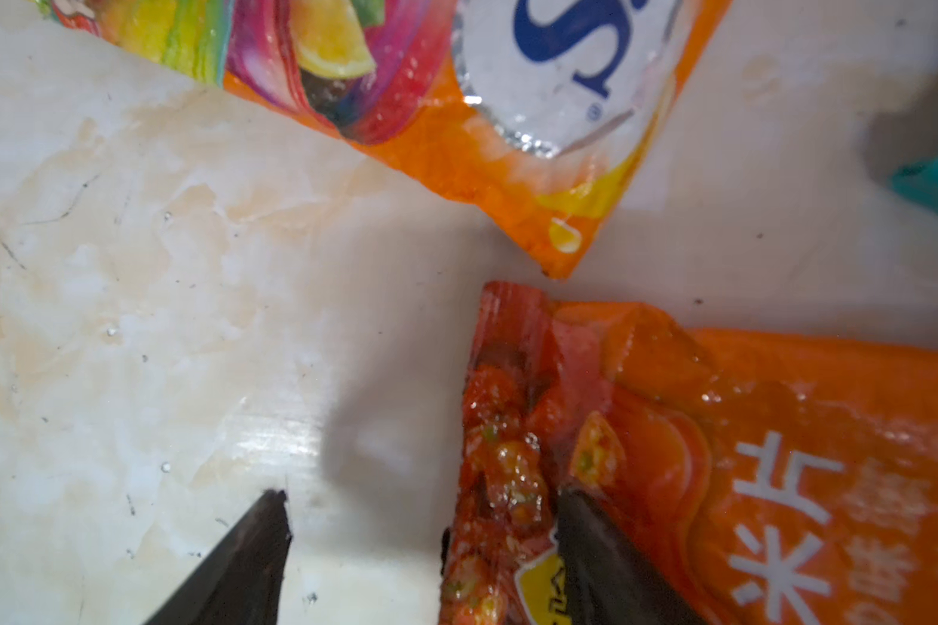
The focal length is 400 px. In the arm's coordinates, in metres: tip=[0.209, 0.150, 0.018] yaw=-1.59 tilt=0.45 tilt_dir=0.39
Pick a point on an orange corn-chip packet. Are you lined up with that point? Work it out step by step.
Orange corn-chip packet: at (800, 468)
Spot straight below the gripper: (421, 485)
Gap right in the image ≈ 0.078 m
Gap up in the image ≈ 0.016 m
Image right, in the arm's axes = (cos(yaw), sin(yaw)) = (cos(-1.59), sin(-1.59)) = (-0.019, -1.000)
Image up, in the arm's axes = (-sin(yaw), cos(yaw)) = (1.000, -0.019)
Move = gap right * image right + gap up * image up = 0.078 * (-0.019, -1.000) + 0.016 * (1.000, -0.019) = (0.015, -0.078) m
Target = tip + move = (0.209, 0.150) + (0.015, -0.078) = (0.224, 0.072) m
Distance to move = sqrt(0.015^2 + (-0.078)^2) = 0.079 m
Lined up (within 0.02 m)? 0.079 >= 0.02, so no
